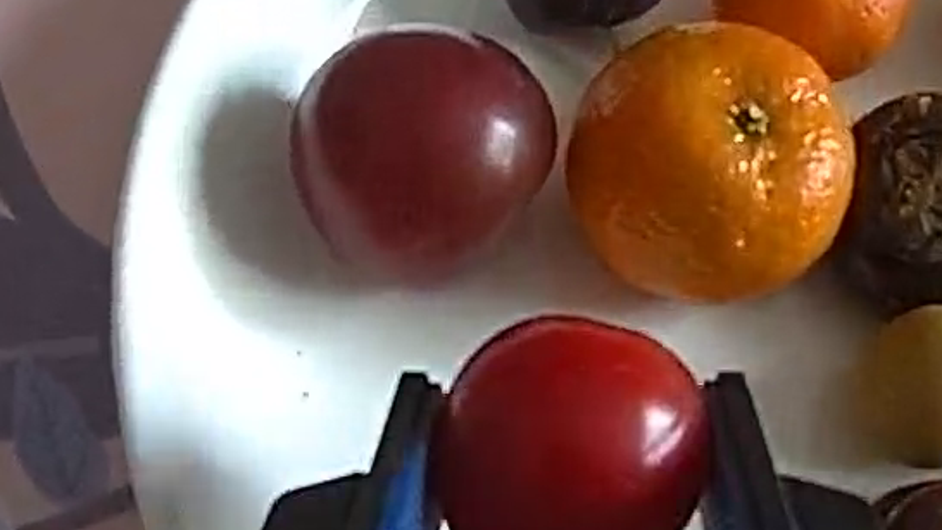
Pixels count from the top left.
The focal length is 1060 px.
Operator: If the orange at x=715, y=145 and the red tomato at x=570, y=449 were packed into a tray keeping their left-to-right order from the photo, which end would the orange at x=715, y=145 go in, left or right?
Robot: right
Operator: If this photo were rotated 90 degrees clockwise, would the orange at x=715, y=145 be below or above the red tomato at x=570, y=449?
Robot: below
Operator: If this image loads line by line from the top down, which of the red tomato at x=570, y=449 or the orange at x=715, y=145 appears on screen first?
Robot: the orange
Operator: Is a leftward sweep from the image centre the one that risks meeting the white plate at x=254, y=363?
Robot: yes
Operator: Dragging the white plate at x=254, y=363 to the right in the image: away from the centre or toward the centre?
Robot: toward the centre
